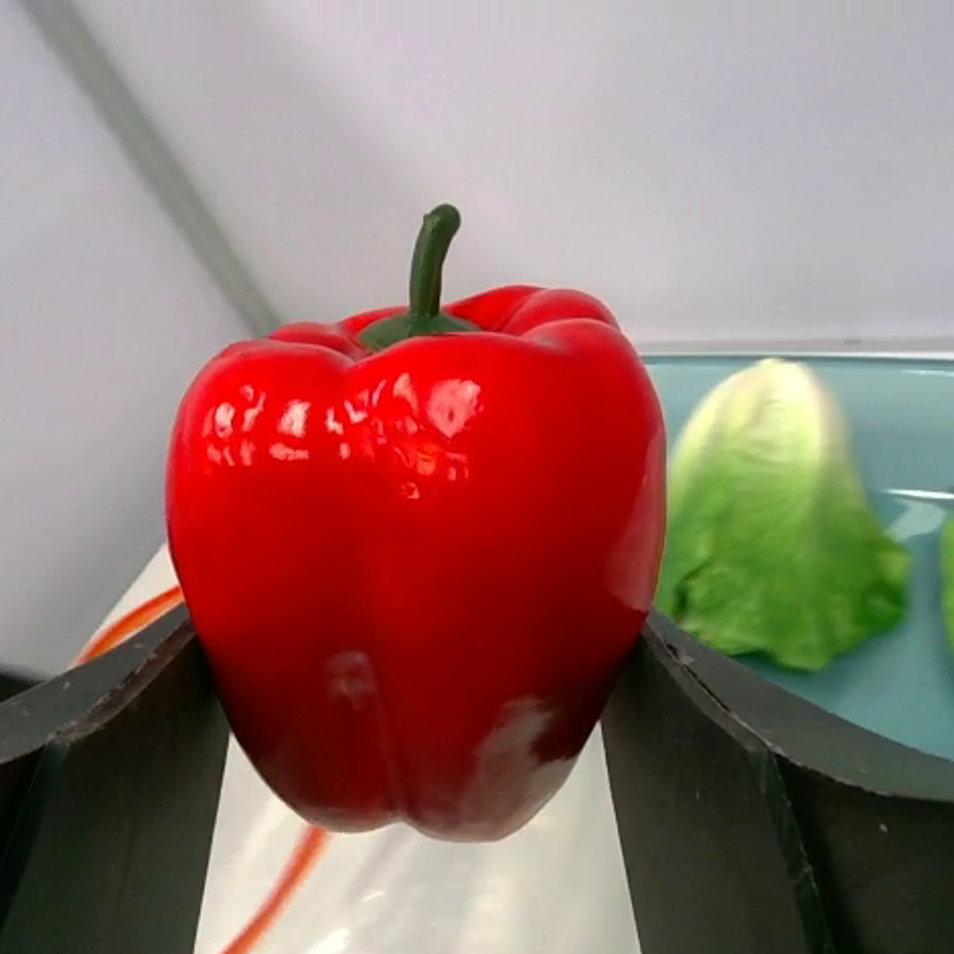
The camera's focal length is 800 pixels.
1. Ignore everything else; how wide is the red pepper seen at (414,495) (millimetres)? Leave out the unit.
73
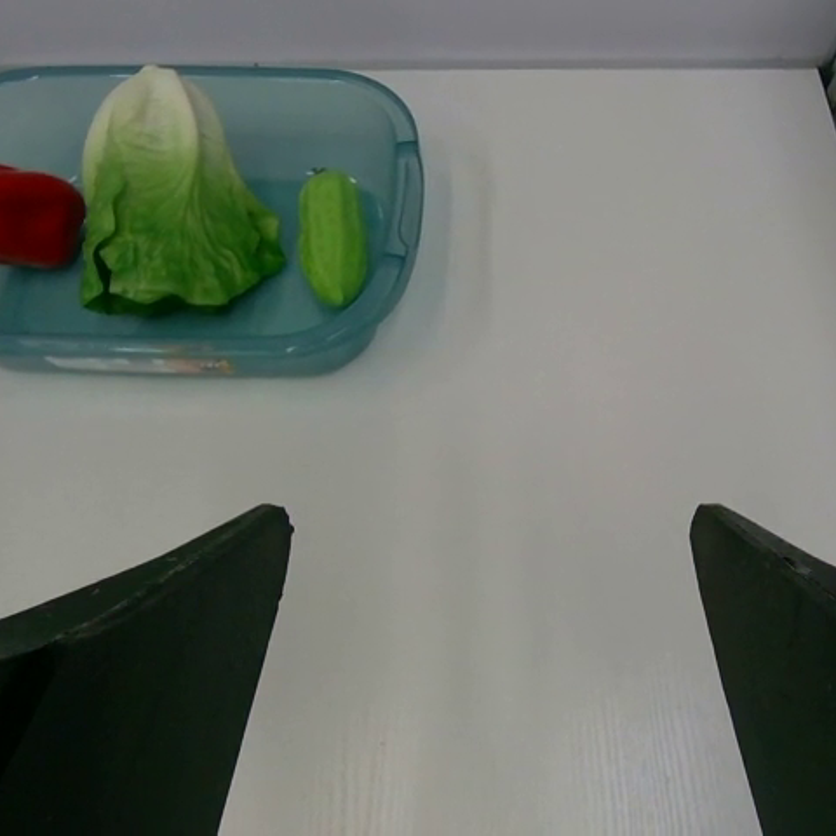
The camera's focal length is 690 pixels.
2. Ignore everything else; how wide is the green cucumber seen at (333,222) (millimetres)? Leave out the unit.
47
